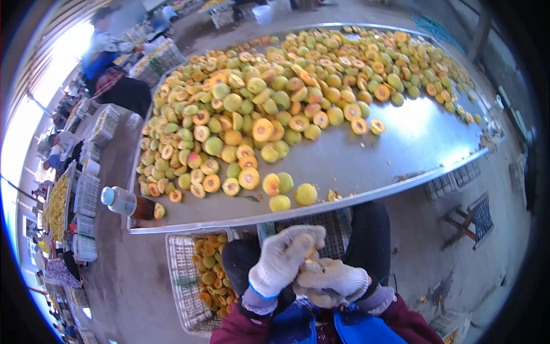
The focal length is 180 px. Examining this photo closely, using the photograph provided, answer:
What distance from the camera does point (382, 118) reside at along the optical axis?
55.2 cm

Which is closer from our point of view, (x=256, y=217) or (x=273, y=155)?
(x=256, y=217)

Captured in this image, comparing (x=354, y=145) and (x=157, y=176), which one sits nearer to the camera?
(x=354, y=145)

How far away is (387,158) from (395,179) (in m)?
0.083

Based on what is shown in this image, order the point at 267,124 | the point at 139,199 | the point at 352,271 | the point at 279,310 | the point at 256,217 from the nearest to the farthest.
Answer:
1. the point at 352,271
2. the point at 279,310
3. the point at 256,217
4. the point at 267,124
5. the point at 139,199

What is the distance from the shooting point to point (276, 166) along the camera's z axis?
0.589 m

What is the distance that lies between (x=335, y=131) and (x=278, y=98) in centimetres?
22.8

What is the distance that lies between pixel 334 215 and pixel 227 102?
713mm

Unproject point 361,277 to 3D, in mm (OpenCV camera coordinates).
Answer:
(157, 183, 228)

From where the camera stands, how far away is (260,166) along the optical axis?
0.625 meters

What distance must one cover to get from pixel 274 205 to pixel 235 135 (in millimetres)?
280

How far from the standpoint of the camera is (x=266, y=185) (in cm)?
51.0

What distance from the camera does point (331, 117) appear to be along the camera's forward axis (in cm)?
57.6

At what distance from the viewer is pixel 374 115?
0.562 meters

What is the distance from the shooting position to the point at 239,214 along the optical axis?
544 mm

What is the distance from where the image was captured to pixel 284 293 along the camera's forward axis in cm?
27.9

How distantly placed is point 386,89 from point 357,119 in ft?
0.755

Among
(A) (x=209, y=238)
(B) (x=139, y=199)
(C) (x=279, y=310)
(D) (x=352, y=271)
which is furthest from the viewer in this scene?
(A) (x=209, y=238)

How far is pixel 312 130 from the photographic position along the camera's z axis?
1.879 ft

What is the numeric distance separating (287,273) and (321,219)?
2.175 feet

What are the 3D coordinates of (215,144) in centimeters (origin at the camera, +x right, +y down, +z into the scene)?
(-18.9, -9.0, 59.2)

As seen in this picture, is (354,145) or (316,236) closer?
(316,236)

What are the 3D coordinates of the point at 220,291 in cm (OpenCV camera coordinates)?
(-24.8, 61.6, 71.4)
